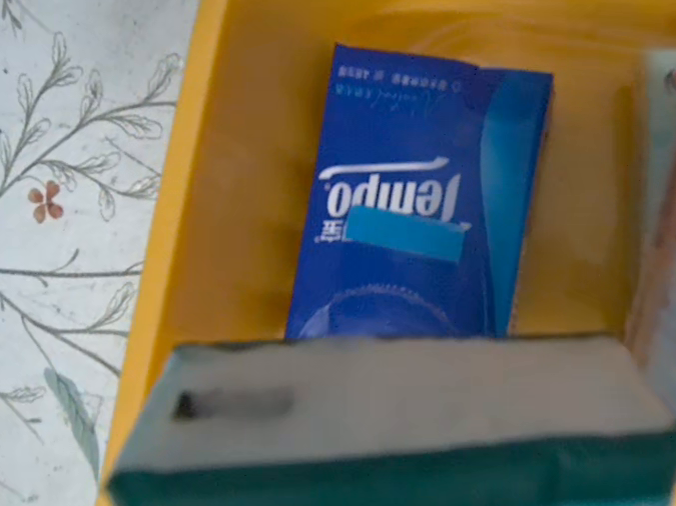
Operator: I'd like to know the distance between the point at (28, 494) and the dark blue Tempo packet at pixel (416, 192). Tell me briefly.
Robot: approx 149 millimeters
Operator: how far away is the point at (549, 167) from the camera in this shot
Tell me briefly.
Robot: That's 166 millimeters.
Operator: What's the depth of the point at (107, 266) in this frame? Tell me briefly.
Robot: It's 206 millimeters away.
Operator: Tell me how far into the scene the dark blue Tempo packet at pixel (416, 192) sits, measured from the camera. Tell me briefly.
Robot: Roughly 145 millimeters.
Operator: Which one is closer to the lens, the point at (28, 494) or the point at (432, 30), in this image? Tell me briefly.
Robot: The point at (432, 30) is closest.
